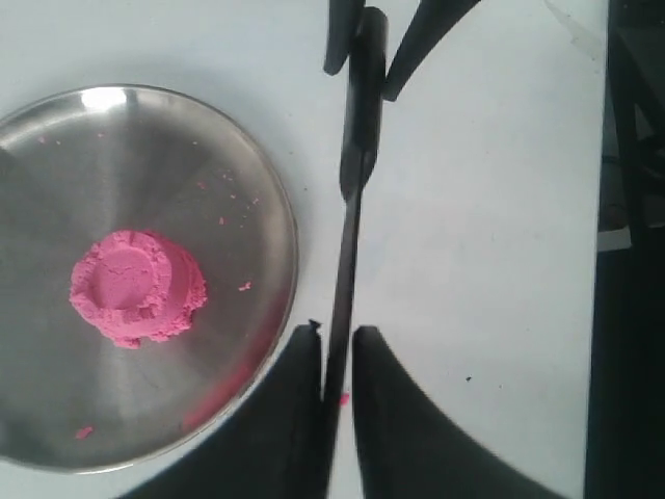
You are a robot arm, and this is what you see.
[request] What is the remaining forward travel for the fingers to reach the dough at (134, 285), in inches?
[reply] 7.4
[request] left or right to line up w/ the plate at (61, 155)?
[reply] left
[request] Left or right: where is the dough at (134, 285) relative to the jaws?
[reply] left
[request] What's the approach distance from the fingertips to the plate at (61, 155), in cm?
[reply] 27.7
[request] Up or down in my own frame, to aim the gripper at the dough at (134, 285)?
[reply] down
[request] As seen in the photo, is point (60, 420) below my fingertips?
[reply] yes
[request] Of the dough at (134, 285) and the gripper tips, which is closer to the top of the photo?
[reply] the dough at (134, 285)
